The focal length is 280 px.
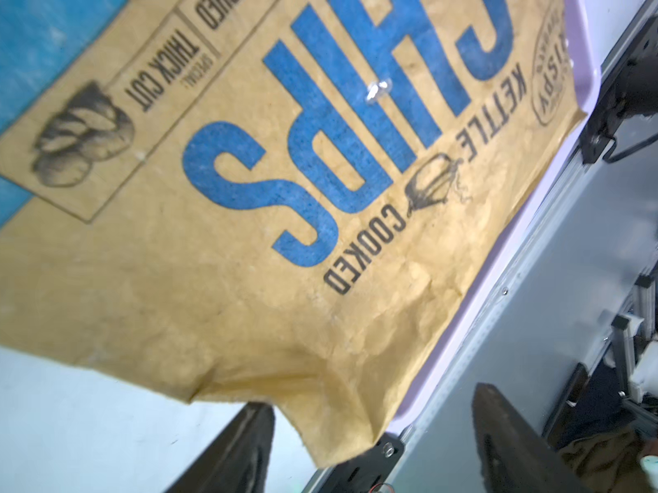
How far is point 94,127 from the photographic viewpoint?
74mm

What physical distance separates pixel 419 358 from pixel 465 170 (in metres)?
0.082

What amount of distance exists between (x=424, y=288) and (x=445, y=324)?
2.1 cm

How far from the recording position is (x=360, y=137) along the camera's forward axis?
3.75 inches

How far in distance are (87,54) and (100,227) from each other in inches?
1.50

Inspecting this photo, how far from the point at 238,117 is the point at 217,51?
0.051 ft

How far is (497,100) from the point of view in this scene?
0.107 metres

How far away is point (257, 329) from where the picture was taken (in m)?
0.106

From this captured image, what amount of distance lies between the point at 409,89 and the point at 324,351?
0.099 meters

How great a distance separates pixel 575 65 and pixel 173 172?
0.752 ft

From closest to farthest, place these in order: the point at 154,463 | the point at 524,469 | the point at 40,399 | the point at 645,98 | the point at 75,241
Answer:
the point at 524,469
the point at 75,241
the point at 40,399
the point at 154,463
the point at 645,98

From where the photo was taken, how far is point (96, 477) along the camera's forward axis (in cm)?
17.5

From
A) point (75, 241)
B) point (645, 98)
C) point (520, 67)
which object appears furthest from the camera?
point (645, 98)

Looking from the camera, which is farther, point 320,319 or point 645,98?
point 645,98

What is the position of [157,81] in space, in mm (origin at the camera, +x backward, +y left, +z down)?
(-76, 43, -39)

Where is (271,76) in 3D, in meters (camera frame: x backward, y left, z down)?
(-0.083, 0.016, -0.046)

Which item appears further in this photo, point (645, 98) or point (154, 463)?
point (645, 98)

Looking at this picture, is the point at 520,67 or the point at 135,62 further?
the point at 520,67

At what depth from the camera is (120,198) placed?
0.080 meters

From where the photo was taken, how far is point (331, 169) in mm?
97

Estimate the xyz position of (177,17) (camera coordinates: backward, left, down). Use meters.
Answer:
(-0.073, 0.037, -0.053)

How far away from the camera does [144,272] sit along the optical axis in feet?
0.292

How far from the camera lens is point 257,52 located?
80 millimetres
